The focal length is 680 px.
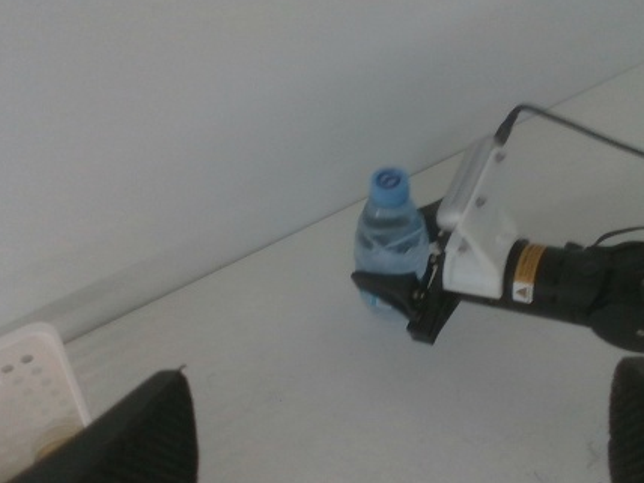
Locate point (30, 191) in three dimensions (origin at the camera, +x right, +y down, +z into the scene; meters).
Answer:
(-0.234, -0.040, 0.580)

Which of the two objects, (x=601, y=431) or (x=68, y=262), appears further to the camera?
(x=68, y=262)

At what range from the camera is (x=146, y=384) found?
111mm

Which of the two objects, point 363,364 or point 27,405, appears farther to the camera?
point 363,364

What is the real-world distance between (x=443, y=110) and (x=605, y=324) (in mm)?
348

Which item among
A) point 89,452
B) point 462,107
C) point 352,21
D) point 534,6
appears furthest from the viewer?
point 462,107

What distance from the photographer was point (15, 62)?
0.505m

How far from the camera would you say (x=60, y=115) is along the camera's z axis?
54.6cm

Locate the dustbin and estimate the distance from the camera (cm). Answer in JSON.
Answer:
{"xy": [26, 382], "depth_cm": 56.4}

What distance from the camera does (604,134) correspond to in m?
0.775

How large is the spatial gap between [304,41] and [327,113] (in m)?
0.086

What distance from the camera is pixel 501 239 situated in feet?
1.670

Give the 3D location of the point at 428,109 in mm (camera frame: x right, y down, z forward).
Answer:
(114, -143, 729)

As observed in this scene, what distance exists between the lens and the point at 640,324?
446mm

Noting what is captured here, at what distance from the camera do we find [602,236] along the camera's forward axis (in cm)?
67.9

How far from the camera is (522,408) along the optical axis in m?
0.578

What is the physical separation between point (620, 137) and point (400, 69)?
288 mm

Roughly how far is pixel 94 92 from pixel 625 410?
51.4 cm
